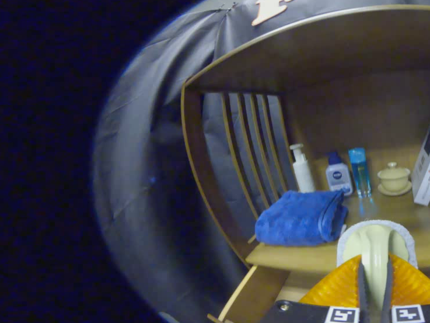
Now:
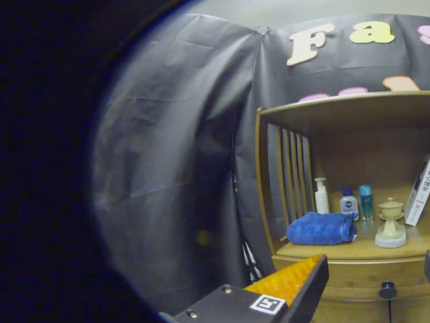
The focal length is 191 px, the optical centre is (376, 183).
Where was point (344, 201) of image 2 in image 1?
[331, 171]
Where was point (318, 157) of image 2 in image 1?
[295, 118]
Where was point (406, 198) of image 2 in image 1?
[413, 162]
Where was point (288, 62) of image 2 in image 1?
[253, 22]
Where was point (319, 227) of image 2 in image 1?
[291, 223]
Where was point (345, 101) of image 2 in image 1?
[294, 30]
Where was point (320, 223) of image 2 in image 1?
[293, 216]
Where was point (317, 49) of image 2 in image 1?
[286, 3]
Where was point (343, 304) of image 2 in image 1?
hidden
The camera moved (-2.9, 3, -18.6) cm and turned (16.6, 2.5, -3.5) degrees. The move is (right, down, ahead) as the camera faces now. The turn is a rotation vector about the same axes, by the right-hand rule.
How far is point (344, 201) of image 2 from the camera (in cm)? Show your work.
Match in image 1: (331, 171)
Lens distortion: small
With the camera's turn undone = (331, 171) rotated by (-16.6, -2.5, 3.5) degrees = (320, 224)
Disparity in x = 320 - 344 = -24 px
Pixels from centre = 320 - 376 = -56 px
Depth = (focal length * move right - pixels from centre * move ahead) / disparity = (191 * (-2.9) - (-56) * (-18.6)) / (-24) = (-553.9 - 1041.6) / (-24) = -1595.5 / (-24) = 66.5 cm
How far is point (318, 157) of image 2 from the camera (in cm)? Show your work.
Match in image 1: (295, 118)
Lens distortion: too large to triangulate
Depth by eye: about 73.3 cm
